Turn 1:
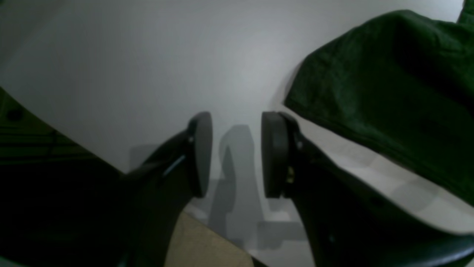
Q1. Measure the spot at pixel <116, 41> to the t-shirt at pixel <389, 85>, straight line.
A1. 9.0 inches

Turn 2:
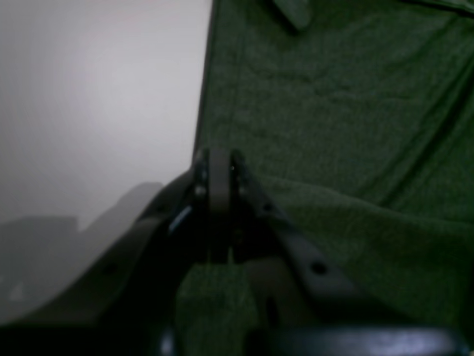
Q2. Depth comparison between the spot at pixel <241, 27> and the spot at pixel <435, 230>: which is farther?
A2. The spot at pixel <435, 230>

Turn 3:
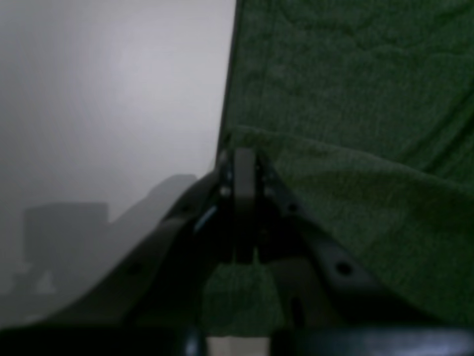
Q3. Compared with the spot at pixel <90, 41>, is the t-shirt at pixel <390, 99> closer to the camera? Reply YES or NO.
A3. NO

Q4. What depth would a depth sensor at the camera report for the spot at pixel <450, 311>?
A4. 7.9 inches

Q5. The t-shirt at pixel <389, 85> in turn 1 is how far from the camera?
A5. 6.2 inches

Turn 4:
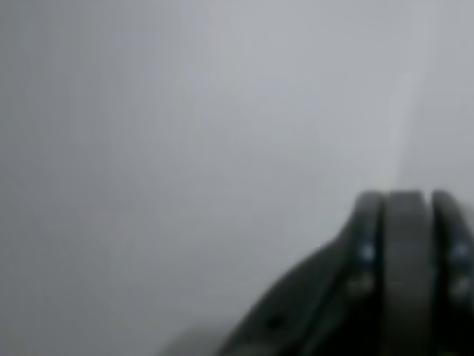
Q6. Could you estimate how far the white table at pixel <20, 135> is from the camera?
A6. 5.6 inches

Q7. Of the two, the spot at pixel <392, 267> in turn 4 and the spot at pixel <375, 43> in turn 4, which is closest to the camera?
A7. The spot at pixel <392, 267> in turn 4

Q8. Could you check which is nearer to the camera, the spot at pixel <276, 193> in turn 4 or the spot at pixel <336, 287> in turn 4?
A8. The spot at pixel <336, 287> in turn 4

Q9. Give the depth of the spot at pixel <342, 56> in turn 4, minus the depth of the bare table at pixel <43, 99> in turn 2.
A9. -1.7 inches

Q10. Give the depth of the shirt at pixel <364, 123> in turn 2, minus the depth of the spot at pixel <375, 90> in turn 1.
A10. 2.0 inches

